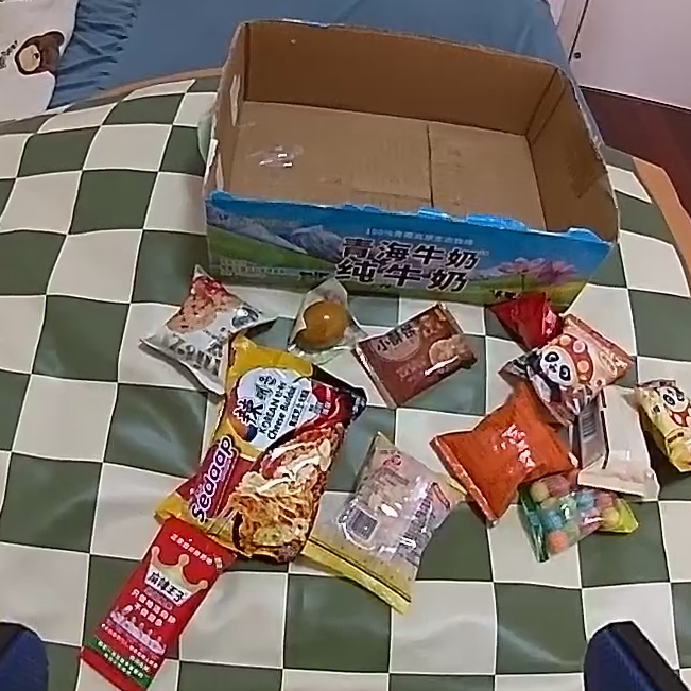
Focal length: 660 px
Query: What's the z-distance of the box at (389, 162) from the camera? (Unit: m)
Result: 0.637 metres
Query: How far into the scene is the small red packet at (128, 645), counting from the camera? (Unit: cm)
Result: 44.2 centimetres
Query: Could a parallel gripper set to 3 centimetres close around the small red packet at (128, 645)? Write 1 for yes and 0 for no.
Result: 0
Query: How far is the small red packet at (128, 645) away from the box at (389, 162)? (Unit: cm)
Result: 52.1 centimetres
